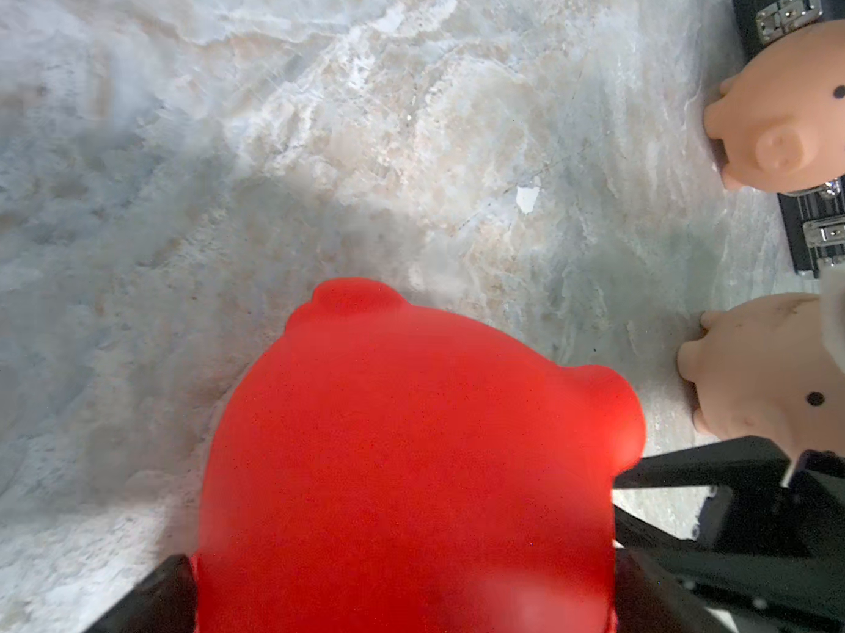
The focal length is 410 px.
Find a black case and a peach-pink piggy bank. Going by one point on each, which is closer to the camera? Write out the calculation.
Black case: at (842, 218), depth ≈ 39.6 cm
Peach-pink piggy bank: at (809, 115), depth ≈ 28.5 cm
Depths: 28.5 < 39.6
Answer: peach-pink piggy bank
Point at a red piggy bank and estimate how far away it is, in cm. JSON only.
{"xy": [373, 552], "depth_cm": 7.9}
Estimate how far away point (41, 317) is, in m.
0.117
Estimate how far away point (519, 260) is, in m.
0.220
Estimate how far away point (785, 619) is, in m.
0.110
